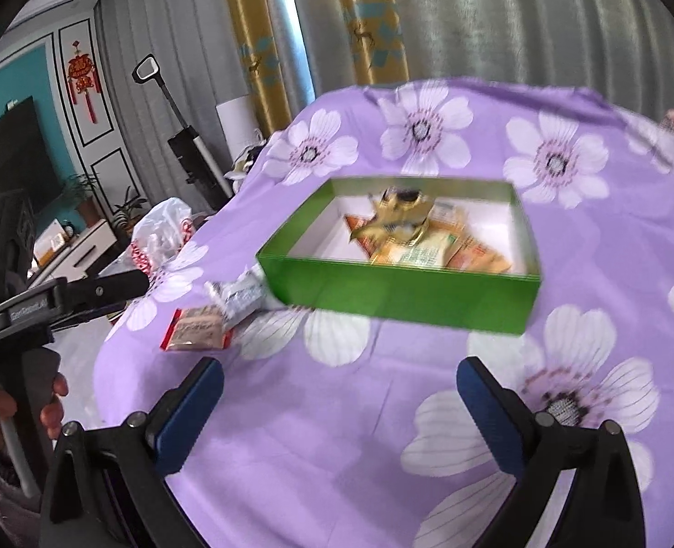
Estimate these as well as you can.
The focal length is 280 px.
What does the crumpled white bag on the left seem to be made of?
plastic
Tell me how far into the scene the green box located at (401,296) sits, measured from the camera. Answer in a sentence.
That's 23.9 cm.
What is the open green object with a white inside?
box
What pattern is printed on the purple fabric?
large white flowers
